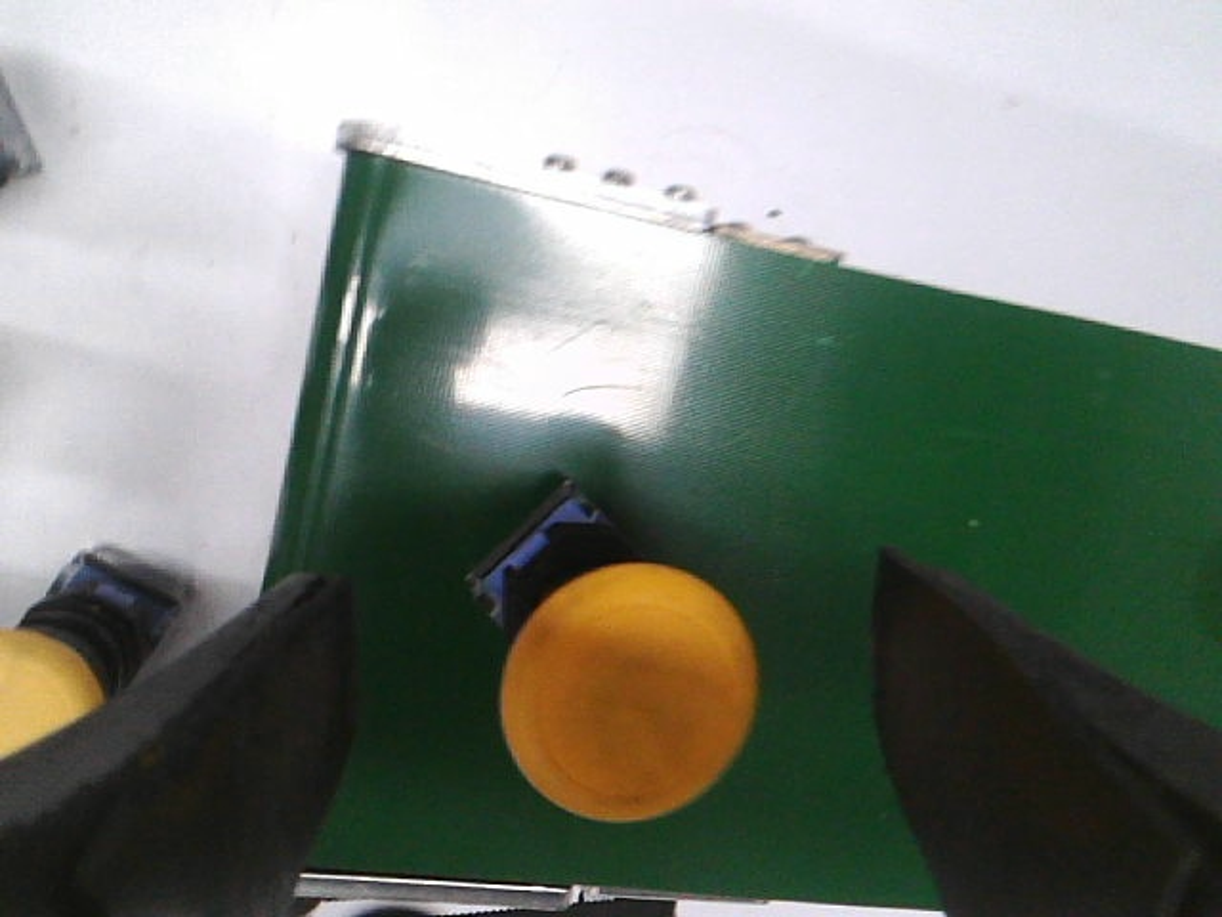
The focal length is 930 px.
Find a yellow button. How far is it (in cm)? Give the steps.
Pixel: (631, 682)
Edges: (501, 692), (757, 692)
Size in the image = 757 - 501 = 256 px
Actual size ≈ 3.9 cm
Distance from the camera = focal length * actual size / size in the image = 930 * 3.9 / 256 = 14.2 cm
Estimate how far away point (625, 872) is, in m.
0.215
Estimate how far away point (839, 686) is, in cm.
22.3
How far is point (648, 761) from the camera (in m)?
0.138
